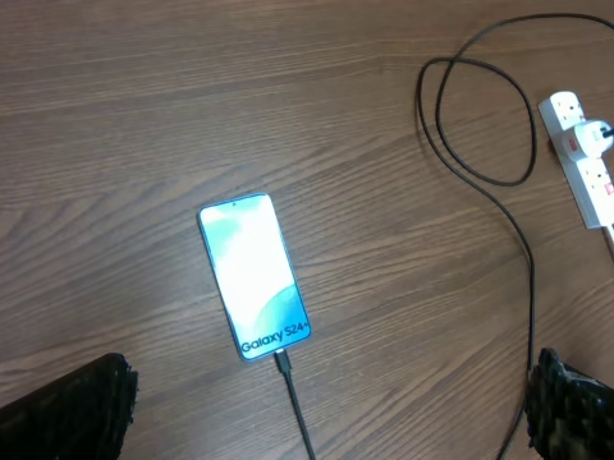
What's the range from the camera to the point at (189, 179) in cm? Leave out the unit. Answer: 43.0
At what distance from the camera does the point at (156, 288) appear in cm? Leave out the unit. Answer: 40.2
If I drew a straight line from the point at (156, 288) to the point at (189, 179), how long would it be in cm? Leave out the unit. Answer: 11.2
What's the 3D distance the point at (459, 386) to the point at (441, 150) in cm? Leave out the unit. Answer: 29.4
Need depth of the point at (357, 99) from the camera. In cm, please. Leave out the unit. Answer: 50.7
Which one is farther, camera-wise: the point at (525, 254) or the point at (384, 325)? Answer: point at (525, 254)
